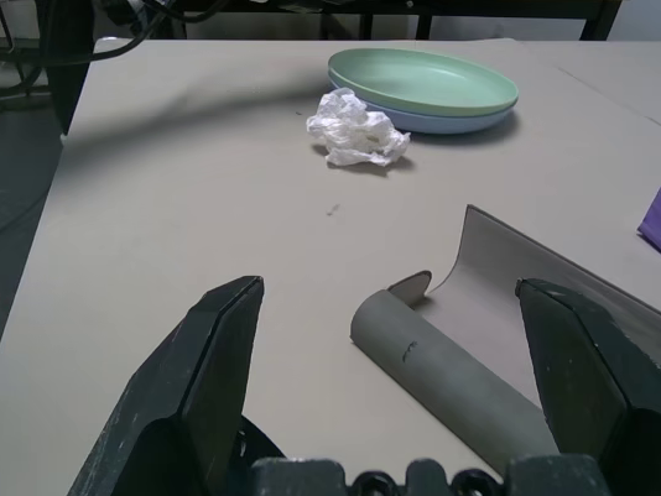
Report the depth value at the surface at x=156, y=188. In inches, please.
13 in
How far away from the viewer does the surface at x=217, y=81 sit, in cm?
51 cm
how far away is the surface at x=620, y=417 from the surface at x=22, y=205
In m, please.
2.05 m
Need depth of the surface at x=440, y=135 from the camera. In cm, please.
45 cm
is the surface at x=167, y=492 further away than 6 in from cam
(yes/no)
No
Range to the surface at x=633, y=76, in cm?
67 cm
